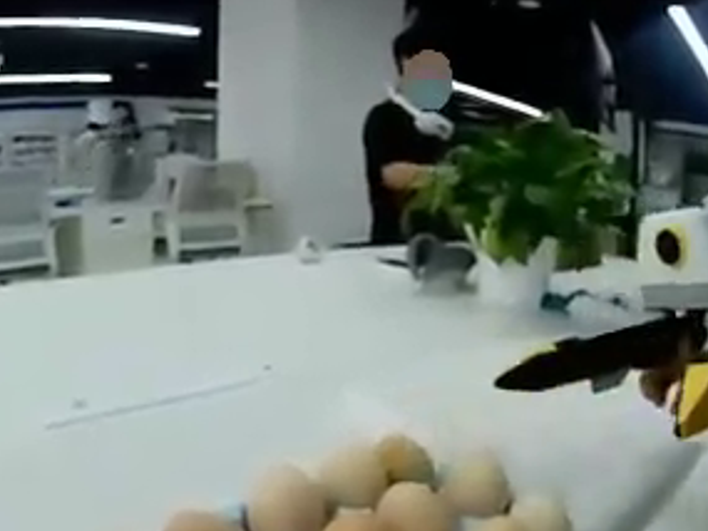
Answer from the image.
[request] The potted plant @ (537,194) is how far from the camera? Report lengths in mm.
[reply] about 768 mm
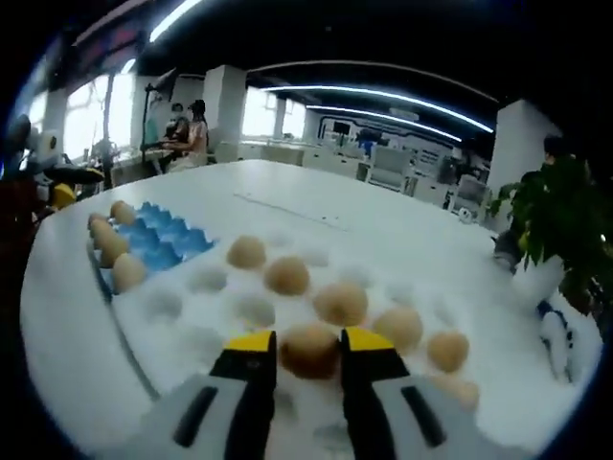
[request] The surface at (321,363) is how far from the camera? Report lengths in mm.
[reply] about 94 mm
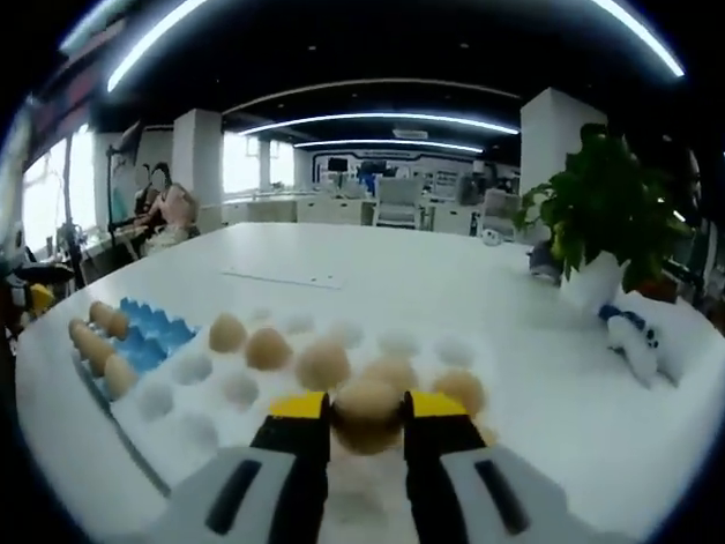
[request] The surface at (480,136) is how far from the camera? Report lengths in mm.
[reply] about 4940 mm
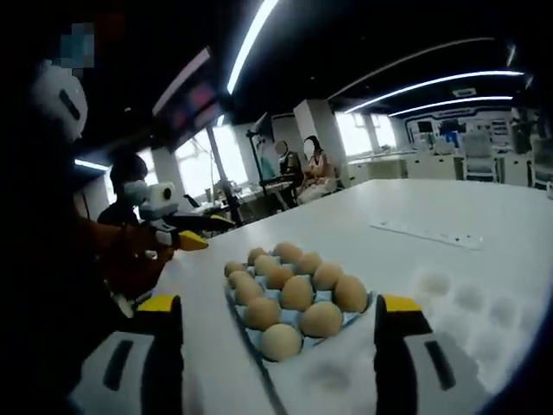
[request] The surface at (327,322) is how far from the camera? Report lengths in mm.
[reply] about 143 mm
